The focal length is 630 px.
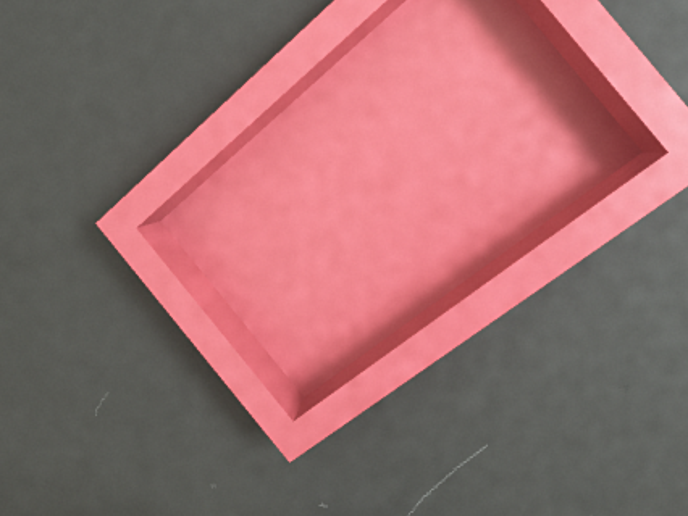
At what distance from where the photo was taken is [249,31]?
0.486 ft

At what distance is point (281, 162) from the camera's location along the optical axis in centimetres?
15.0

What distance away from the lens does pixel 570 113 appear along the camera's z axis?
141 mm

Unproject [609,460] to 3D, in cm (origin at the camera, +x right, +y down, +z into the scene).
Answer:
(6.2, 4.8, 15.6)

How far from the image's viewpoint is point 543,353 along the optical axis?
154 mm

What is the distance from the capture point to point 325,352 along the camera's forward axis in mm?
157

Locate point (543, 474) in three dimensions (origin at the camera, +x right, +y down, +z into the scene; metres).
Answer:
(0.047, 0.052, 0.159)

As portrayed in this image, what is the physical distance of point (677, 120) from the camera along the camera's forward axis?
12.6 cm

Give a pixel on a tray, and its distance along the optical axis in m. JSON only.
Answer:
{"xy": [406, 170], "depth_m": 0.147}

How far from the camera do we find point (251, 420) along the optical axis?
6.51 inches

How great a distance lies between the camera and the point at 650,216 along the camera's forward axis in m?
0.146
